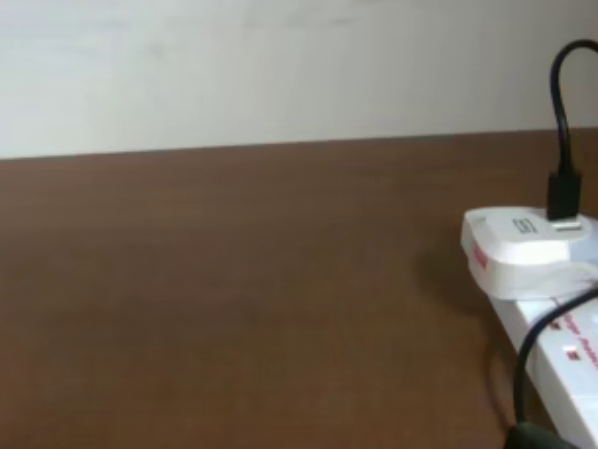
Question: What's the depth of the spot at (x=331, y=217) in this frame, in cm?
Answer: 50.9 centimetres

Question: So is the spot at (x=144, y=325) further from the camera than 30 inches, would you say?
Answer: nope

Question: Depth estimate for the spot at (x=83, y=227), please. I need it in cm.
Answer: 49.6 centimetres

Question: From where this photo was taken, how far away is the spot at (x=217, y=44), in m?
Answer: 0.580 metres

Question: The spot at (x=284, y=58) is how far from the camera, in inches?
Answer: 23.3 inches

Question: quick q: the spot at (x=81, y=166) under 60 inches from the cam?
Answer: yep

